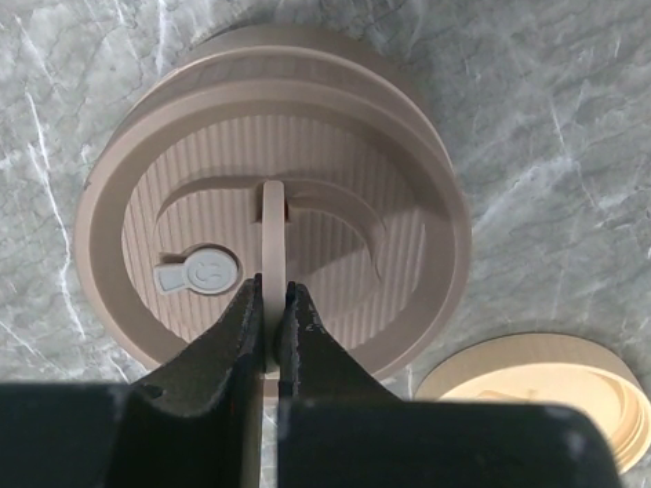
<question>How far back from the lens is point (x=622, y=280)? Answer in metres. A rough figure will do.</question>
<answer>0.24 metres.</answer>
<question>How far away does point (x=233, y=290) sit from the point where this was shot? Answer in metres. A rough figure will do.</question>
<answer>0.16 metres.</answer>
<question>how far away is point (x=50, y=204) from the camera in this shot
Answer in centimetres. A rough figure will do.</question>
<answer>23 centimetres.</answer>
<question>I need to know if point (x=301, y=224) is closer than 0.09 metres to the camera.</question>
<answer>No.</answer>
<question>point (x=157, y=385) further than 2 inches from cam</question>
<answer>Yes.</answer>
